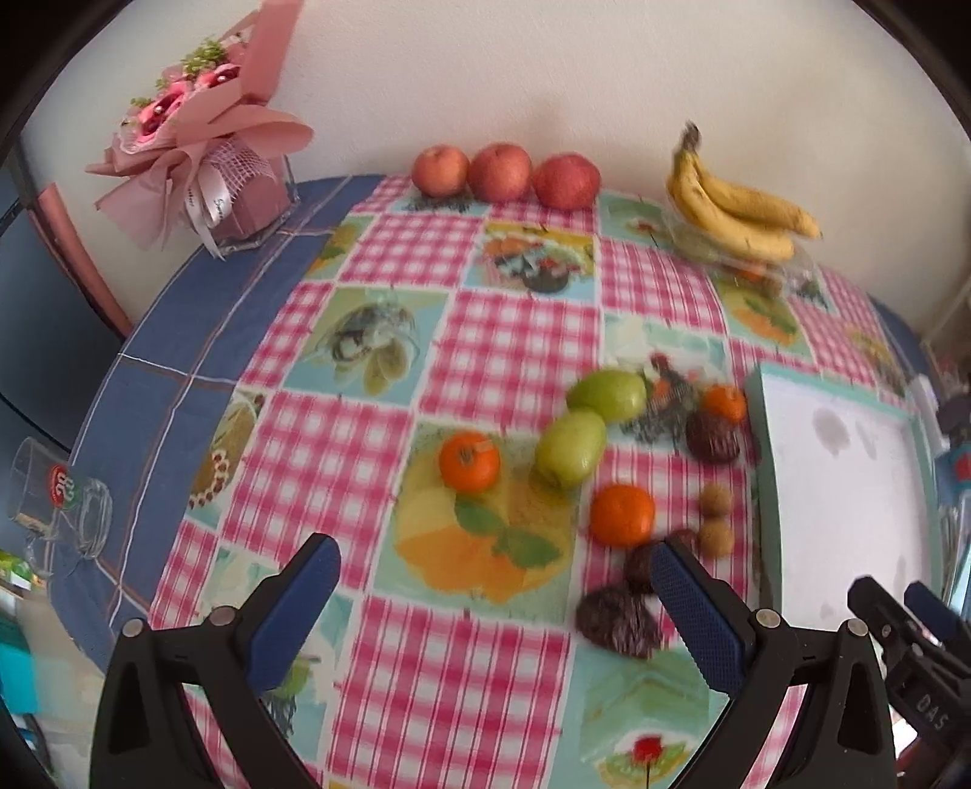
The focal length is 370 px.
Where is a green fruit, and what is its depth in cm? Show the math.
Location: (571, 448)
Endpoints: (552, 484), (589, 410)
Size in pixels = √((589 - 552)² + (484 - 410)²) = 83 px
Physical size ≈ 4.8 cm
Depth = focal length × physical size / size in pixels = 370 × 4.8 / 83 = 21.4 cm
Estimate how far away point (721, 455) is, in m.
0.210
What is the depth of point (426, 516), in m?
0.215
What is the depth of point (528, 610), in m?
0.189
